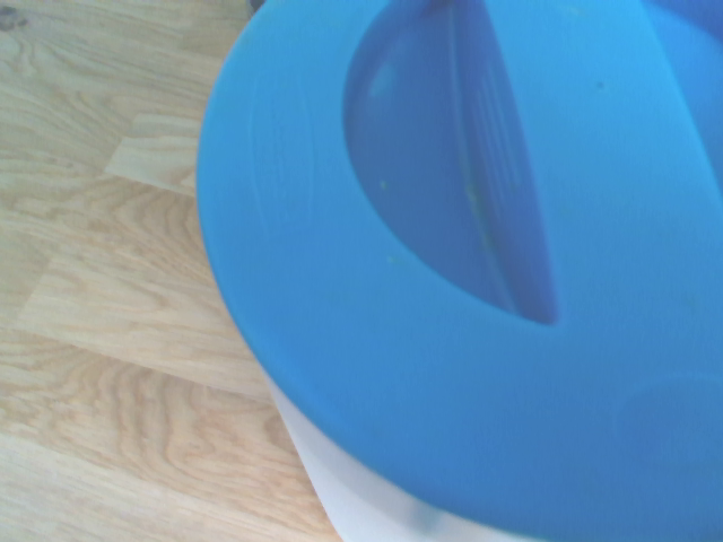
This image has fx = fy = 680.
Which is further into the scene, the spot at x=77, y=137 or the spot at x=166, y=518?
The spot at x=77, y=137.
What is the depth value of the spot at x=34, y=407? Give it in meters. No need to be exact.
0.37 m.
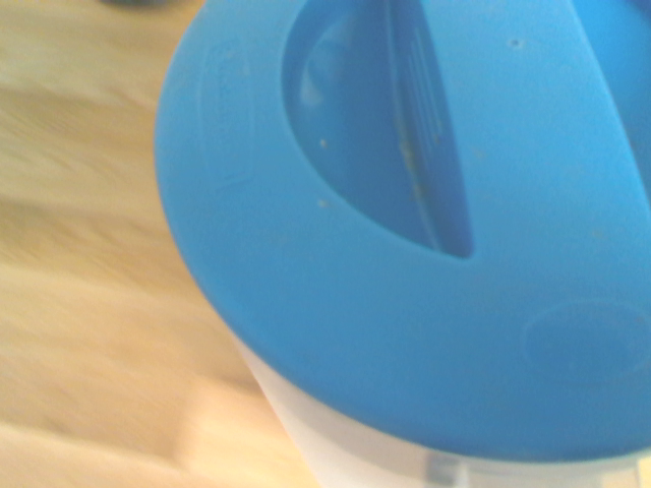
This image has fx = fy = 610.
What is the depth value of the spot at x=209, y=415? Give it in meters. No need to be exact.
0.41 m.
